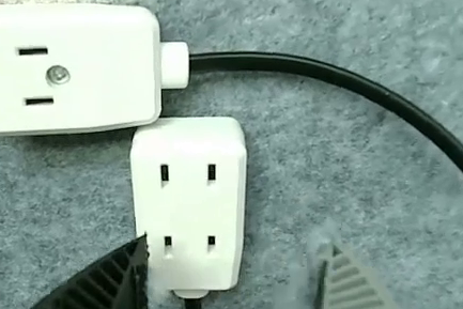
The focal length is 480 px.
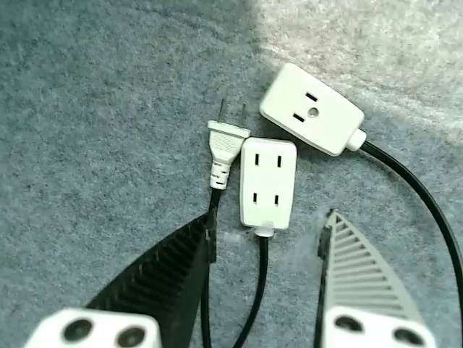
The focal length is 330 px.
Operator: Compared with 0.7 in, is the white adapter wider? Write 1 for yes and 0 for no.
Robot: 1
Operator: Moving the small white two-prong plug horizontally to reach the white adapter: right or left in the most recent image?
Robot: right
